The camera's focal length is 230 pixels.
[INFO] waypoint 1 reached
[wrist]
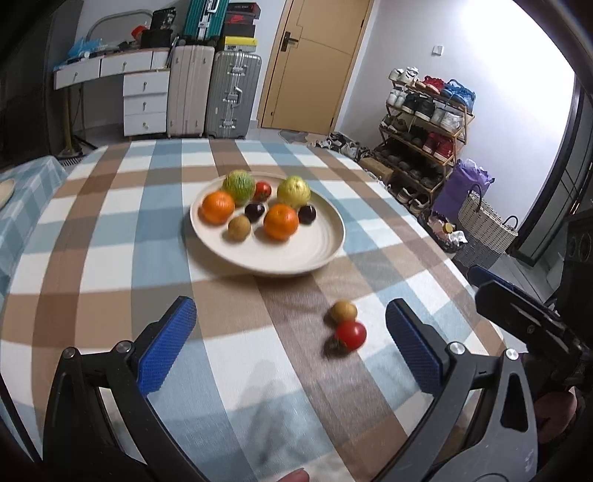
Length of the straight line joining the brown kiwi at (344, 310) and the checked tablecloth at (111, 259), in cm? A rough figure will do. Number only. 26
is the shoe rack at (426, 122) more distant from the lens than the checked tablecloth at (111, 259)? Yes
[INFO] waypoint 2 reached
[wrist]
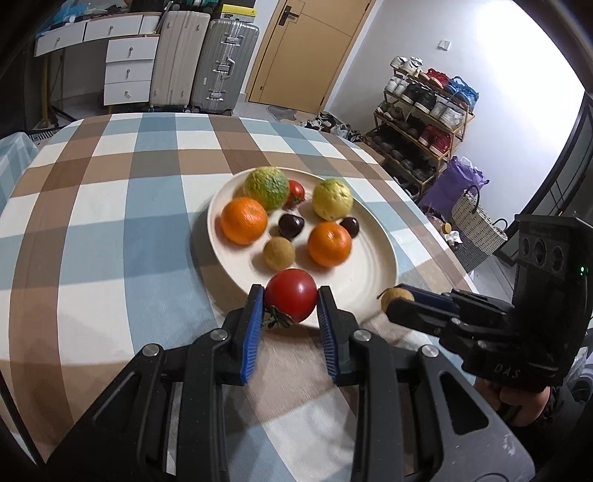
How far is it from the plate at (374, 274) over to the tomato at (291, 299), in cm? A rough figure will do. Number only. 15
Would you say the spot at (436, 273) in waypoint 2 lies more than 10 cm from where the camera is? Yes
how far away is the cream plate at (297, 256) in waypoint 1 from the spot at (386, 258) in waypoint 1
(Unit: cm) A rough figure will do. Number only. 14
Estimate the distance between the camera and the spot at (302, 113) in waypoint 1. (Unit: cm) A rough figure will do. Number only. 228
